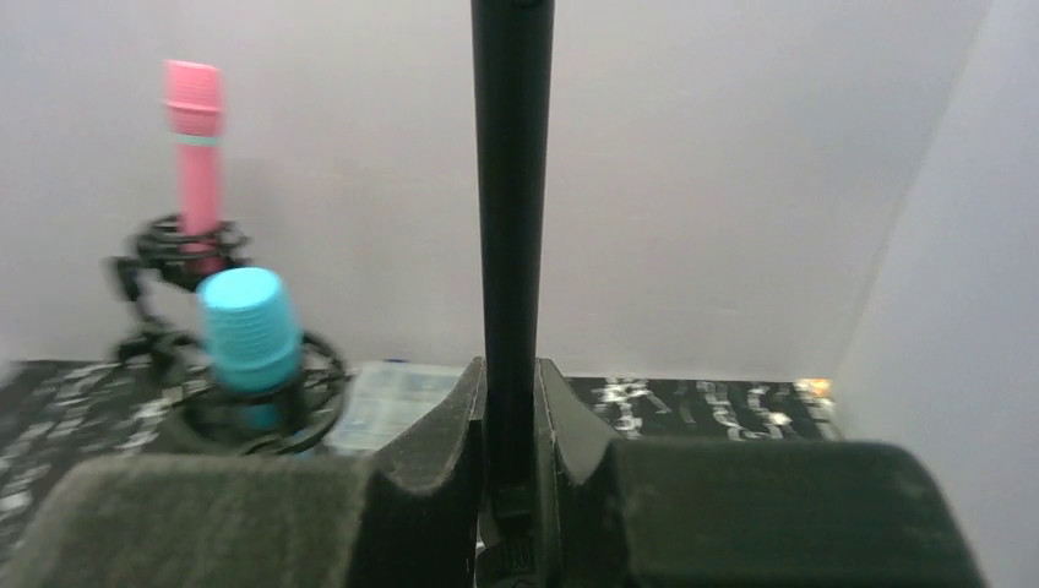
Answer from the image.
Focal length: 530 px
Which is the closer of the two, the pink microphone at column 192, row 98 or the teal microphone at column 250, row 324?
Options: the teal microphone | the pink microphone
the teal microphone

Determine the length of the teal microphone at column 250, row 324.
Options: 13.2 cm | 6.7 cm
6.7 cm

